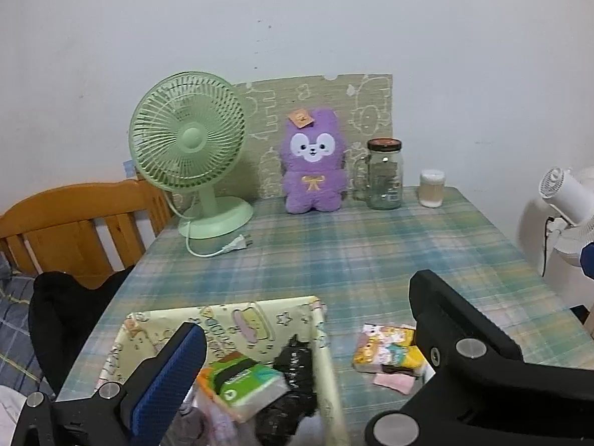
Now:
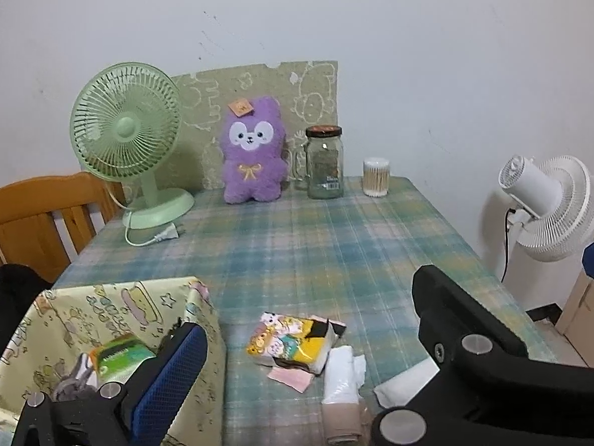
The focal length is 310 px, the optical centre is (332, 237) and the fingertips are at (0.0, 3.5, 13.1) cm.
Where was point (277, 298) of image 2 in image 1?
[365, 309]
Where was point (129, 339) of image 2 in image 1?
[241, 358]
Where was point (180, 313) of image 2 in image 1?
[296, 330]
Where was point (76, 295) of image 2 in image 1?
[175, 316]
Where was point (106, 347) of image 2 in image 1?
[219, 369]
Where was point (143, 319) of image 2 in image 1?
[252, 337]
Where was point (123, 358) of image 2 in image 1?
[250, 379]
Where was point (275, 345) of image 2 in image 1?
[383, 354]
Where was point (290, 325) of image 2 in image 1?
[393, 334]
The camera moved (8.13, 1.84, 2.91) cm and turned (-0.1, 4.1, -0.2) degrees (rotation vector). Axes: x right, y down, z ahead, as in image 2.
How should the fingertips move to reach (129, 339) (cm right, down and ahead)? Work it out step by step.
Same point in image 1: (241, 358)
Lens distortion: too large to triangulate
Depth ≈ 22.4 cm
Right of the camera ≈ -18.3 cm
Down from the camera ≈ 9.2 cm
From the fingertips = (right, down, depth) - fingertips = (-18.3, 9.2, 22.4) - (0.0, 3.5, 13.1) = (-18.3, 5.7, 9.3) cm
Between the fingers? no
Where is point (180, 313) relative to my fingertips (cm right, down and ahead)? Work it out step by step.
Same point in image 1: (296, 330)
Lens distortion: too large to triangulate
Depth ≈ 24.8 cm
Right of the camera ≈ -13.7 cm
Down from the camera ≈ 6.8 cm
From the fingertips = (right, down, depth) - fingertips = (-13.7, 6.8, 24.8) - (0.0, 3.5, 13.1) = (-13.7, 3.3, 11.7) cm
Between the fingers? no
